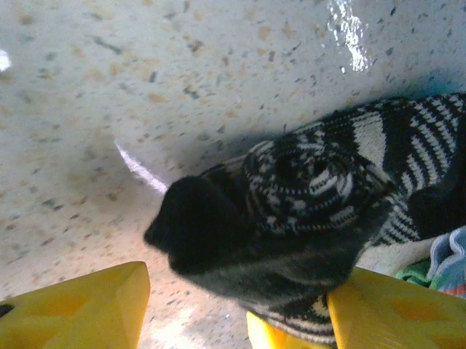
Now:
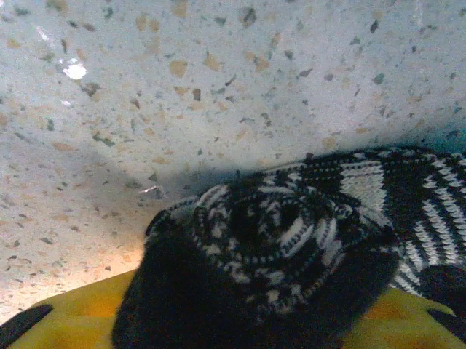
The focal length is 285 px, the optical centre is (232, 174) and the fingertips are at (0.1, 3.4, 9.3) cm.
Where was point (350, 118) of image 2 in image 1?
[367, 82]
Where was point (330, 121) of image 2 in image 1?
[354, 84]
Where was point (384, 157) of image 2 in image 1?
[380, 108]
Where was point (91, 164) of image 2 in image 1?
[175, 116]
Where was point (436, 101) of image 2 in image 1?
[420, 71]
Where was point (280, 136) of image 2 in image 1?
[320, 94]
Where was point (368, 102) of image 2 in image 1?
[380, 70]
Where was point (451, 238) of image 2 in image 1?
[432, 162]
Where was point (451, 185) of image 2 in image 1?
[428, 121]
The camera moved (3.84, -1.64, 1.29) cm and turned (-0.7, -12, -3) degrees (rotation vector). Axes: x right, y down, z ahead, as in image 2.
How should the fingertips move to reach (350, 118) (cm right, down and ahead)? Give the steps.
In image 1: (367, 82)
Lens distortion: small
With the camera's turn undone = (367, 82) rotated by (0.7, 12, 3) degrees = (456, 75)
Disparity in x = 456 - 350 = 106 px
Pixels from centre = 456 - 232 = 224 px
Depth = (focal length × move right - pixels from centre × move ahead) / disparity = (285 × 3.84 - 224 × 1.29) / 106 = (1094.4 - 288.96) / 106 = 805.44 / 106 = 7.6 cm
Right of the camera = (x - centre x) × depth / focal length = (350 - 232) × 7.6 / 285 = 3.1 cm
Down from the camera = (y - centre y) × depth / focal length = (118 - 174) × 7.6 / 285 = -1.5 cm
From the fingertips = (right, down, depth) - fingertips = (3.1, -1.5, 7.6) - (0.1, 3.4, 9.3) = (3.0, -4.9, -1.7) cm
If I closed now, would that point be between the fingertips? no
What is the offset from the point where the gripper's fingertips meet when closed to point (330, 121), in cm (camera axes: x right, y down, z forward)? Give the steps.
In image 1: (354, 84)
Lens distortion: small
With the camera's turn undone = (354, 84) rotated by (0.7, 12, 3) degrees = (439, 78)
Disparity in x = 439 - 330 = 109 px
Pixels from centre = 439 - 232 = 207 px
Depth = (focal length × move right - pixels from centre × move ahead) / disparity = (285 × 3.84 - 207 × 1.29) / 109 = (1094.4 - 267.03) / 109 = 827.37 / 109 = 7.6 cm
Right of the camera = (x - centre x) × depth / focal length = (330 - 232) × 7.6 / 285 = 2.6 cm
Down from the camera = (y - centre y) × depth / focal length = (121 - 174) × 7.6 / 285 = -1.4 cm
From the fingertips = (right, down, depth) - fingertips = (2.6, -1.4, 7.6) - (0.1, 3.4, 9.3) = (2.5, -4.8, -1.7) cm
If I closed now, would that point be between the fingertips? no
